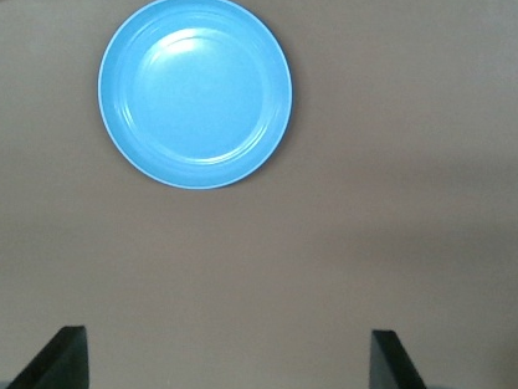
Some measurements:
### How far sideways, vertically and forward or back is the blue plate at 194,73 from the tool tip?
Left by 2.4 inches, then up by 4.6 inches, then forward by 14.1 inches.

